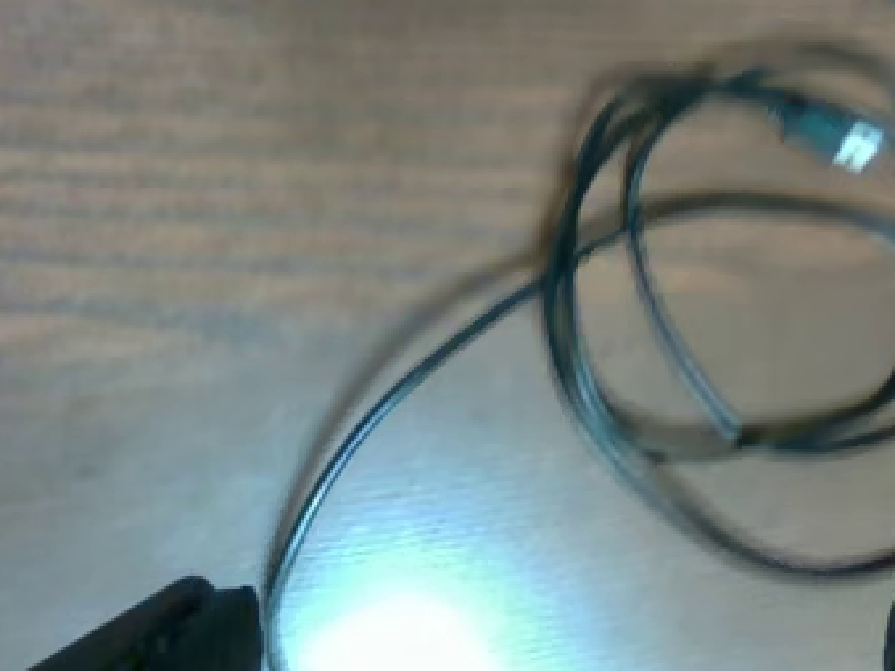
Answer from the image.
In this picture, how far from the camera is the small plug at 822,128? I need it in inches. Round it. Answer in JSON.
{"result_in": 12}
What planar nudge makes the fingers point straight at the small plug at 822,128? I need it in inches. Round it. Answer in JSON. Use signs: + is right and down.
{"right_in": 3, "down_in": 0}
